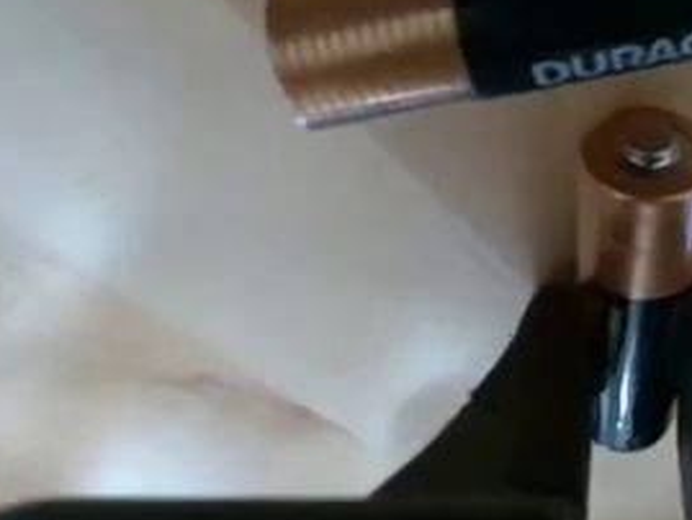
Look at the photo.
[INFO] dist the coppery-ended battery @ (639, 266) to point (389, 287): 3 cm.
[INFO] point (389, 287) depth (from camera): 9 cm.
[INFO] point (595, 57) or point (466, 281) nearer camera: Point (595, 57).
[INFO] point (142, 240) or point (623, 68) nearer camera: Point (623, 68).
[INFO] camera depth of the coppery-ended battery @ (639, 266): 8 cm.
[INFO] farther item, point (24, 109) vs point (513, 14): Point (24, 109).
[INFO] range point (24, 109) to point (466, 281): 4 cm.
